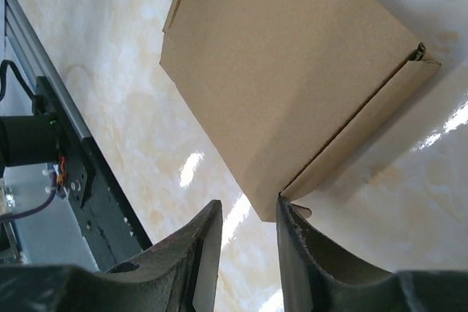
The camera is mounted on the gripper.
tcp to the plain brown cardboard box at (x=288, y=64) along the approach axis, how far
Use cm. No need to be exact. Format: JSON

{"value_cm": 4}

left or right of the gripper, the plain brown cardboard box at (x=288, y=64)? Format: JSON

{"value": "right"}

